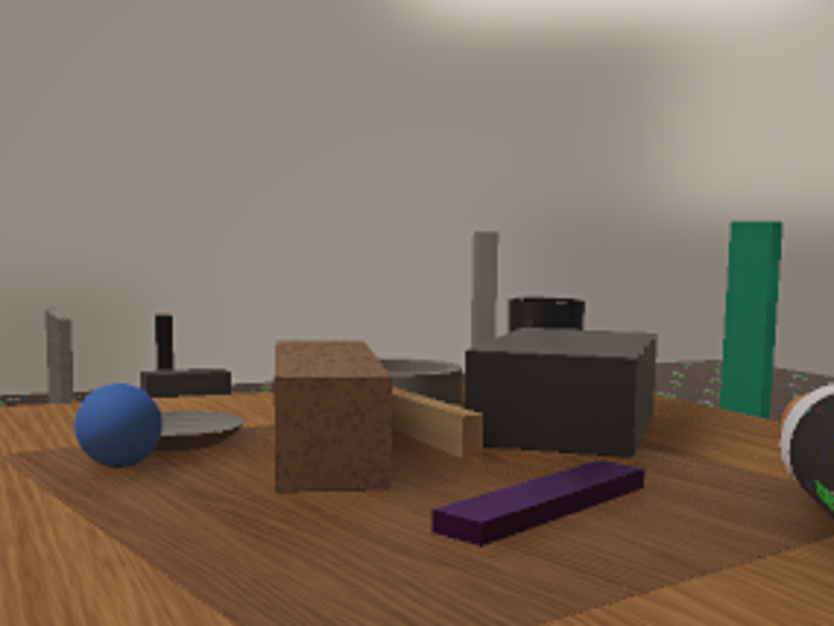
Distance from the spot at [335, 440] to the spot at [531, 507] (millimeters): 104
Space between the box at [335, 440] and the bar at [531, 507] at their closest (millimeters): 58
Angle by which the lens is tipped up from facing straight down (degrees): 86
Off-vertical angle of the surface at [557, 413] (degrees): 0
